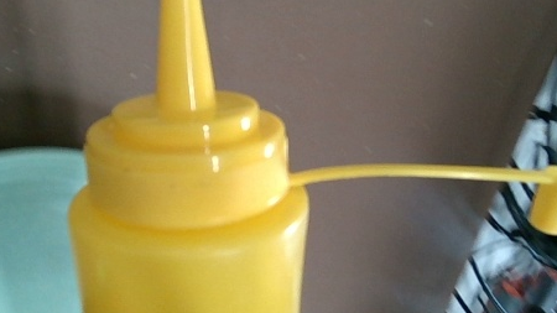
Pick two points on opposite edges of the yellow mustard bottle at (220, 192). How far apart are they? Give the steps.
Real span ≈ 4.2 cm
Endpoints: (79, 192), (306, 192)
Span in pixels = 306 − 79 = 227 px
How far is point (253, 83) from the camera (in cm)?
28.9
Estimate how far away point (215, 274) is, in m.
0.077
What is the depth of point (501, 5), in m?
0.344
